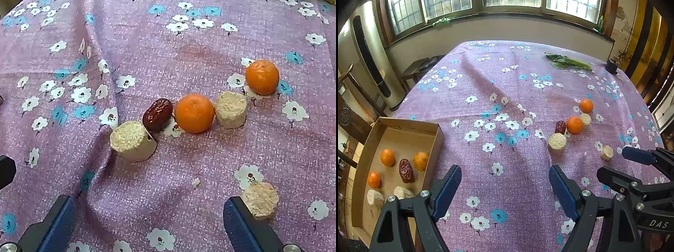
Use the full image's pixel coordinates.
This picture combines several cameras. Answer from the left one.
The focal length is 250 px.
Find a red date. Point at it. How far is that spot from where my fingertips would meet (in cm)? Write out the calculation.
Where the fingertips would meet: at (150, 201), depth ≈ 12.9 cm
Red date: at (157, 113), depth ≈ 21.7 cm
Forward = object depth - fingertip depth = 21.7 - 12.9 = 8.8 cm
Right of the fingertips ≈ 0.7 cm
Down from the fingertips ≈ -5.4 cm
Distance = sqrt(forward^2 + right^2 + down^2) = sqrt(8.8^2 + 0.7^2 + (-5.4)^2) = 10.3 cm
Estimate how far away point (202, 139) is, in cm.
21.6
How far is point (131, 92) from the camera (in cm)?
25.9
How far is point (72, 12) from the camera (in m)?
0.371
